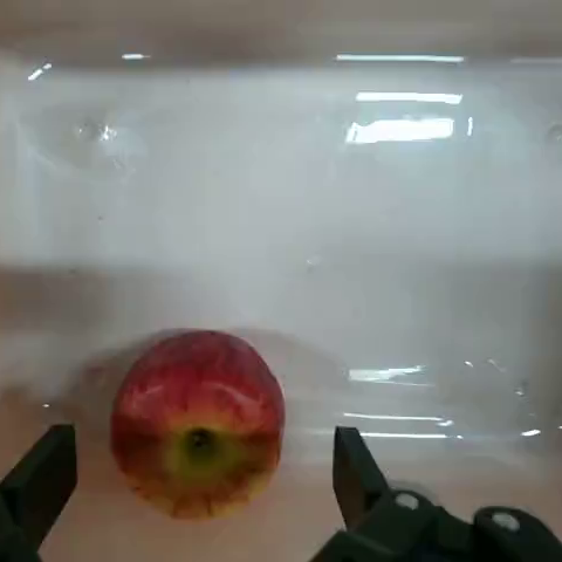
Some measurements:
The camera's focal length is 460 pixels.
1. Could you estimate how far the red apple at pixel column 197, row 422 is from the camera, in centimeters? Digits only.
15.8
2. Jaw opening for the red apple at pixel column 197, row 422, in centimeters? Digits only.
6.3
